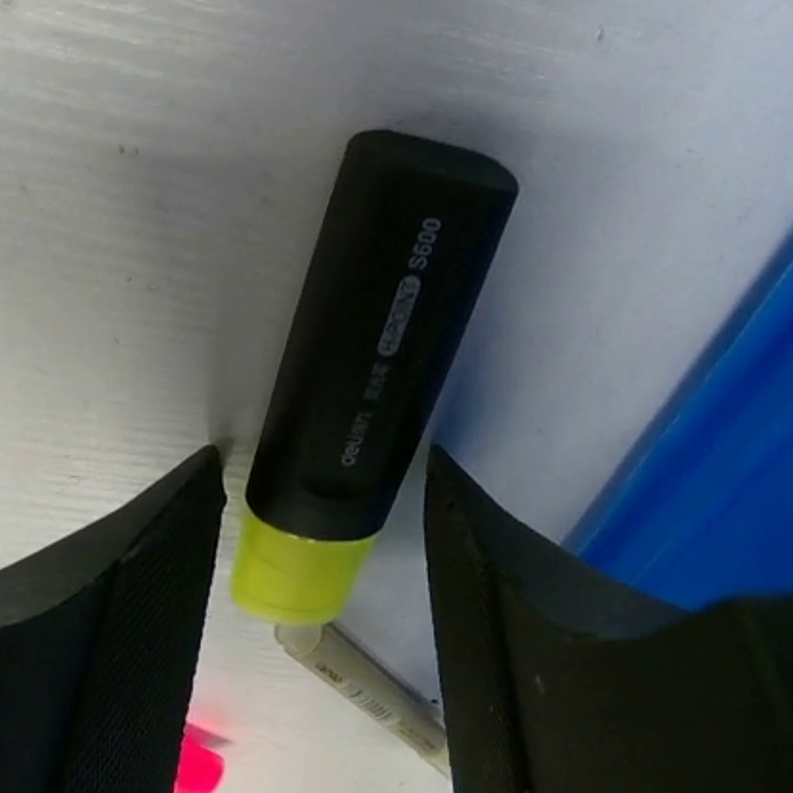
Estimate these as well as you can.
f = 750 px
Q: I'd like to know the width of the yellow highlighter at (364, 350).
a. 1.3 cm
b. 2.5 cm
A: b
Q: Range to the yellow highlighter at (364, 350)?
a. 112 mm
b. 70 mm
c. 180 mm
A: a
